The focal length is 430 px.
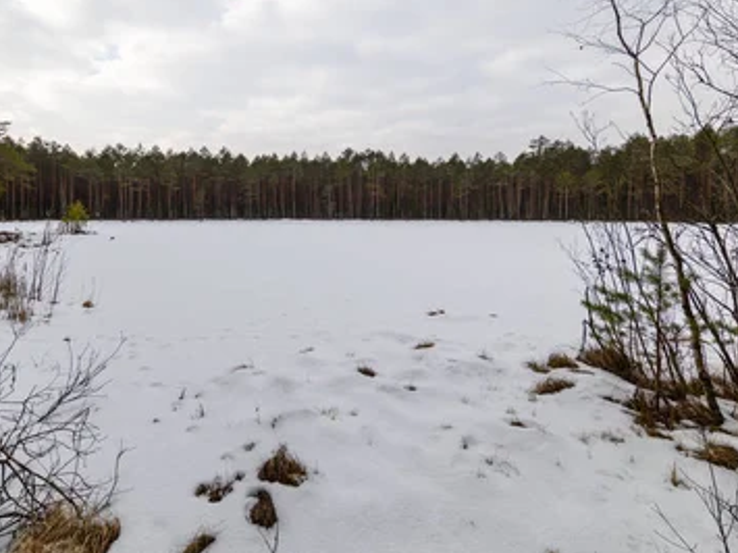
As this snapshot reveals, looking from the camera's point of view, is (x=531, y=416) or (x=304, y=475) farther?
(x=531, y=416)

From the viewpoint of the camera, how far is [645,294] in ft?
13.6

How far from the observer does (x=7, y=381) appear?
351cm

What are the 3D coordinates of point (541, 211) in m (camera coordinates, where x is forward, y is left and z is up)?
(55.34, -20.36, 8.75)

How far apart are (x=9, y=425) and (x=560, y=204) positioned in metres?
57.5

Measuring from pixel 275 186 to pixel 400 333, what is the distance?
175ft

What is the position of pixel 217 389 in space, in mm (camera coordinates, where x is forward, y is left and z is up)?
(3807, 1396, -963)

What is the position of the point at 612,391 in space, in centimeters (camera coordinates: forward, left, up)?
(411, -200, -92)

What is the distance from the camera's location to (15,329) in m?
4.81

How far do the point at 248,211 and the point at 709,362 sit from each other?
5511 cm

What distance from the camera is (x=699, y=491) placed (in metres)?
2.74

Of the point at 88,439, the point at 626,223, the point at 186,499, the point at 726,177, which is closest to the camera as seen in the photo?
the point at 186,499

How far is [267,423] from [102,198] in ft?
188

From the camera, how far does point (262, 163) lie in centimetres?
5405

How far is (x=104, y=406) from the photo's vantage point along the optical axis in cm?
337

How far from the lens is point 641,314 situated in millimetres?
4365

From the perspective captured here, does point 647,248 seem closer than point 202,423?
No

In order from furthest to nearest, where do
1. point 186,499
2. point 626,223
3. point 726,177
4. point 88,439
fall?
point 626,223, point 726,177, point 88,439, point 186,499

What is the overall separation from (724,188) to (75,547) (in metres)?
4.60

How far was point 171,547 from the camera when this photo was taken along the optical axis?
2.09m

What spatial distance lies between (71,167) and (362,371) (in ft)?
179

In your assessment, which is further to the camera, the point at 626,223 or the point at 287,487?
the point at 626,223

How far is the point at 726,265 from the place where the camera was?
3586mm
